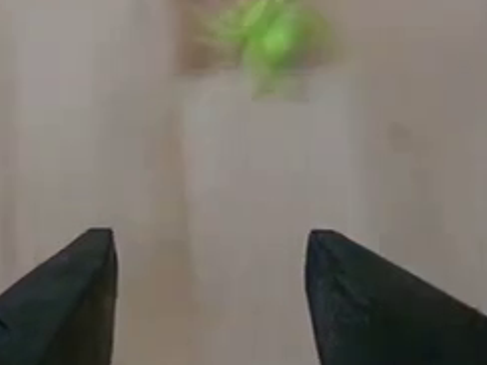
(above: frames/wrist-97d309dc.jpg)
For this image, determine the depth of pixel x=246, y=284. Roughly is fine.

16 cm or so.

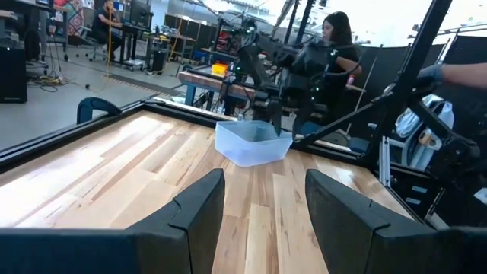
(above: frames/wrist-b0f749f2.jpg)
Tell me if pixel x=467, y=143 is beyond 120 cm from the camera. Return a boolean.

false

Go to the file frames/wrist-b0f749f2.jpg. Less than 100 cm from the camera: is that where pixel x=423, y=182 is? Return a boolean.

true

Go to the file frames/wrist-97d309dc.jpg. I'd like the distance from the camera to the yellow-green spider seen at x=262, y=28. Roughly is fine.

Approximately 16 cm.

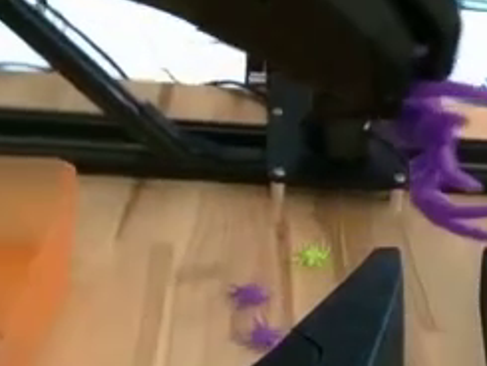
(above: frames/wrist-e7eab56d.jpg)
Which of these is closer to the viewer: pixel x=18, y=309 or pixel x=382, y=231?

Pixel x=18, y=309, by the look of it.

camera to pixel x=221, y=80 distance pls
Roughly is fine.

Pixel x=221, y=80 sits about 74 cm away.

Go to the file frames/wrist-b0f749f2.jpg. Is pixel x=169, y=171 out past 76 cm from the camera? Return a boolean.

false

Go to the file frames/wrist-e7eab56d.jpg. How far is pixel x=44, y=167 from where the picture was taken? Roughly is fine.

Pixel x=44, y=167 sits about 48 cm away.

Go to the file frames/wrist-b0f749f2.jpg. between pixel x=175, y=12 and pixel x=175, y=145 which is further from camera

The more distant is pixel x=175, y=12.

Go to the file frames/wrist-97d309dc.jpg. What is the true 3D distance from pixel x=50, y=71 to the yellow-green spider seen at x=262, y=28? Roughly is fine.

Around 5 cm, point to point.

